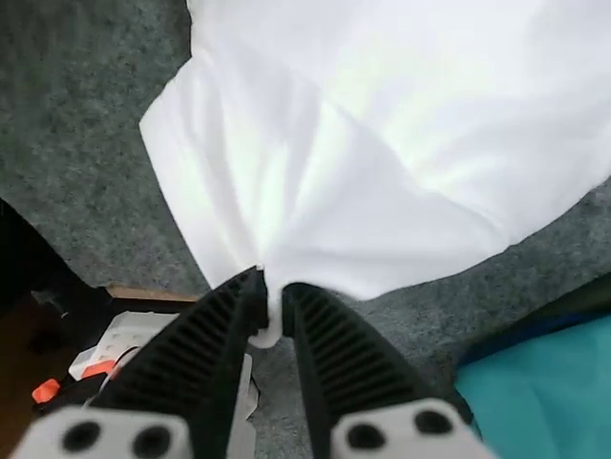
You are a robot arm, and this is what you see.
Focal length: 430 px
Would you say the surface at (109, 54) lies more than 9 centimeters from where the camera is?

yes

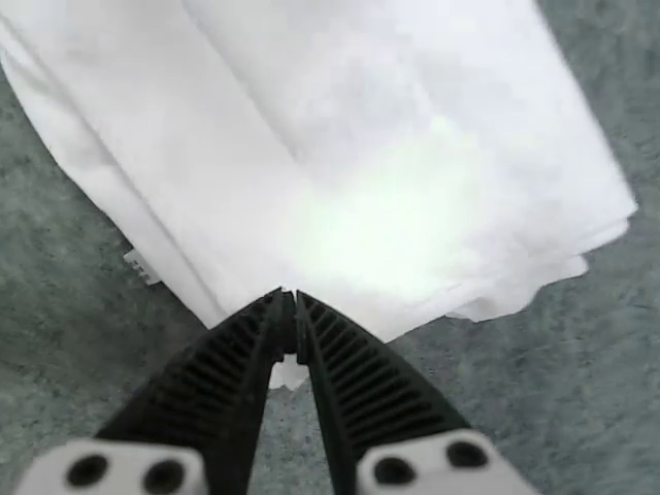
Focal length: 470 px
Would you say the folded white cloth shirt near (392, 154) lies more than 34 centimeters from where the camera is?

no

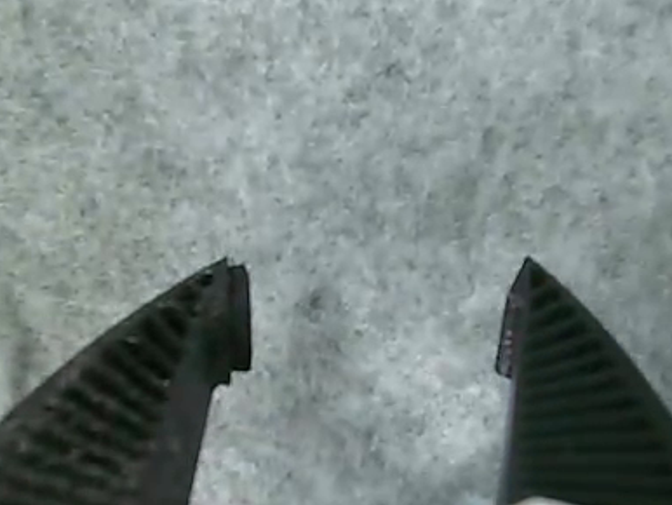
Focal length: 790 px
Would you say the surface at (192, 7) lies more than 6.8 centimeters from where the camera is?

yes

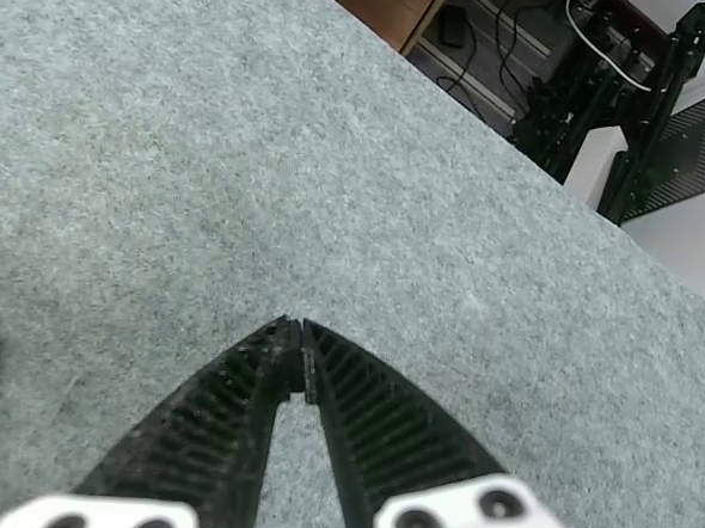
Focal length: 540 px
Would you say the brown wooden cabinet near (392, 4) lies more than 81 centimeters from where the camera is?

yes

